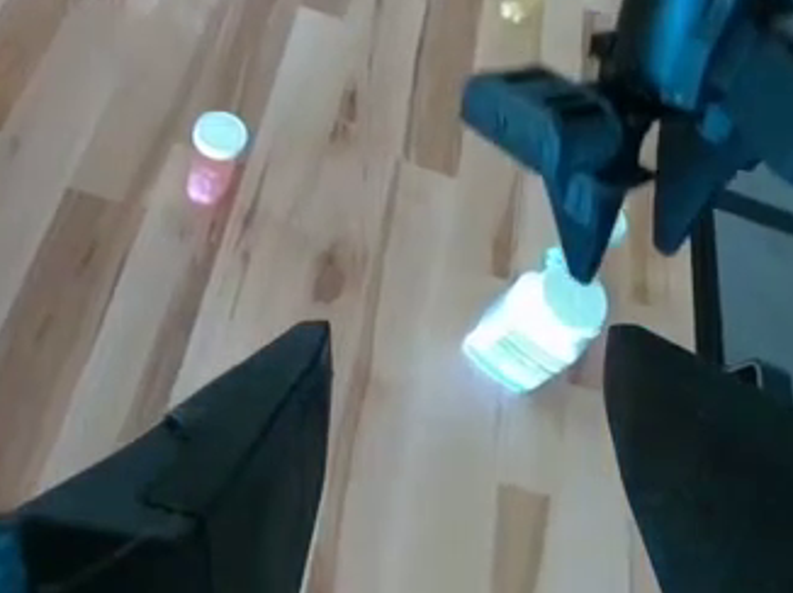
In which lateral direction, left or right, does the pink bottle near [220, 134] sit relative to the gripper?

left

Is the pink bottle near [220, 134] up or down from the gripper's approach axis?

down

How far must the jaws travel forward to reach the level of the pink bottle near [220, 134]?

12.0 inches

